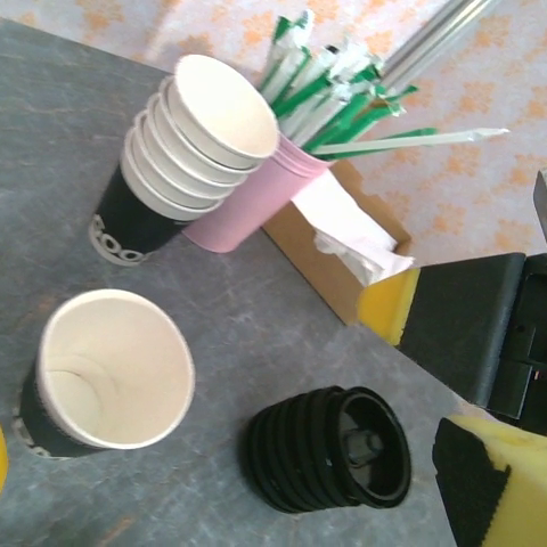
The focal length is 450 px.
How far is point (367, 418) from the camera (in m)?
0.373
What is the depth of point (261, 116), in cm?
32.4
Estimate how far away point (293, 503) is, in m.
0.349
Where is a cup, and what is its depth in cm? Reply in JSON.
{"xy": [108, 370], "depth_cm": 31.6}
